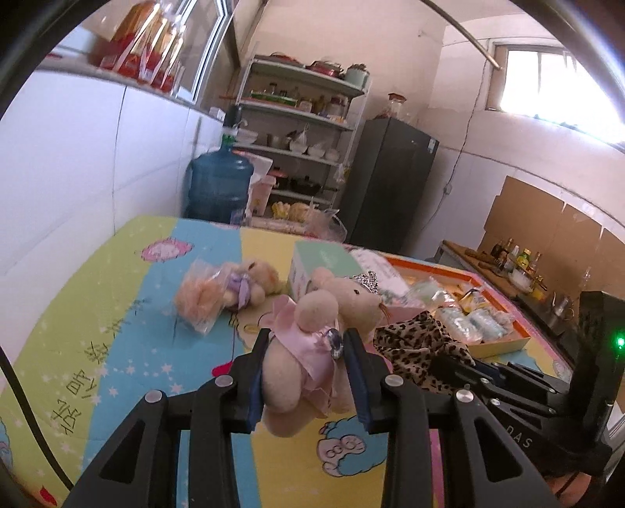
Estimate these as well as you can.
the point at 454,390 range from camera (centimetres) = 13.6
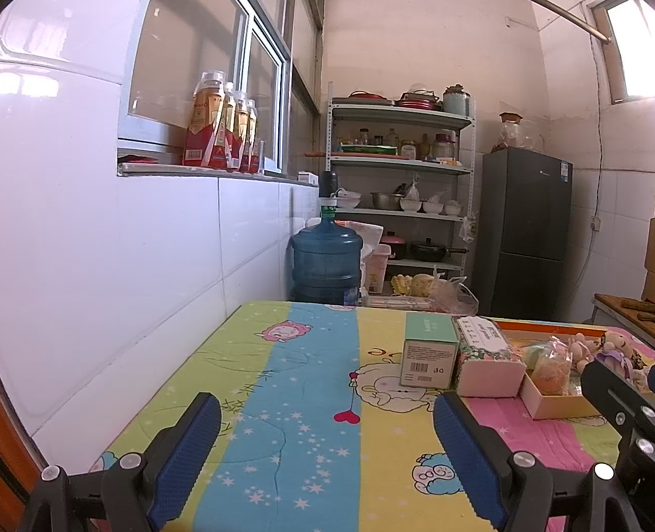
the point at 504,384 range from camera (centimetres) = 31.3
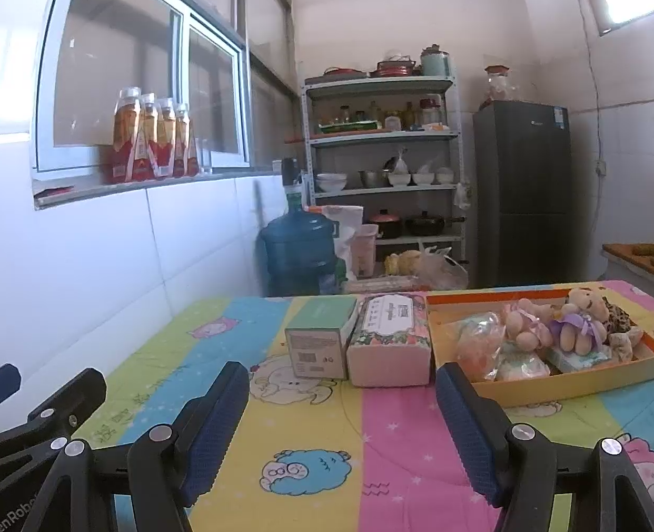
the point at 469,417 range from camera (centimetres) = 8.0
